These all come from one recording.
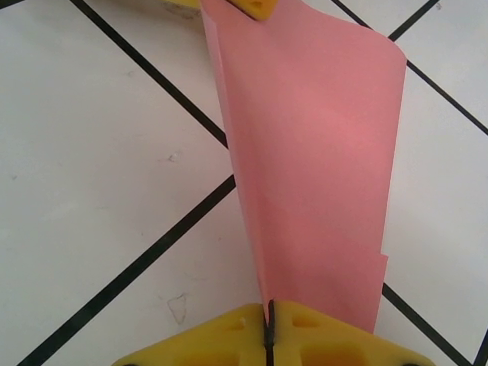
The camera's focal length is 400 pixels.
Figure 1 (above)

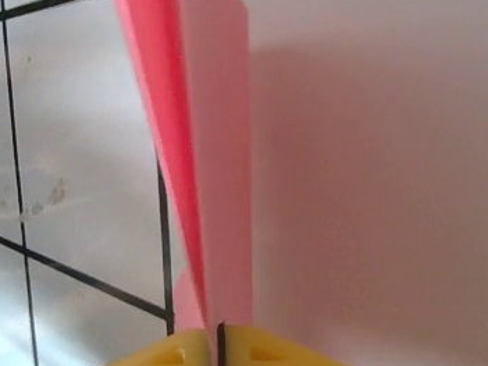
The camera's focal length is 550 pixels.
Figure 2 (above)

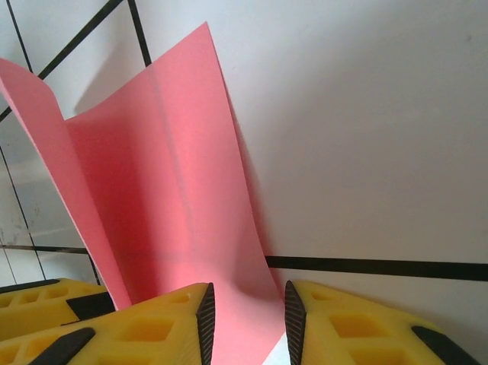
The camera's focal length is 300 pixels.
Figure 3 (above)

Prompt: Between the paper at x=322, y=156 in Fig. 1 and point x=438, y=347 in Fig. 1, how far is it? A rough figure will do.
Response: 73 mm

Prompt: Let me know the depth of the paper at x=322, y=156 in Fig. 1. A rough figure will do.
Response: 137 mm

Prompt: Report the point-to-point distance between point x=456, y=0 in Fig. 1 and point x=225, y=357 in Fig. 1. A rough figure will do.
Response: 234 mm

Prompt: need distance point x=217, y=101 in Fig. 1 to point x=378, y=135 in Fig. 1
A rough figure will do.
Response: 63 mm

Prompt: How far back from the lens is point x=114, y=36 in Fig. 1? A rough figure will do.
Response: 144 mm

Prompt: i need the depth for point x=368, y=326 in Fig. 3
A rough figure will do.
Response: 70 mm

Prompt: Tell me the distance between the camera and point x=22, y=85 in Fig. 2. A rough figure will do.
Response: 212 mm

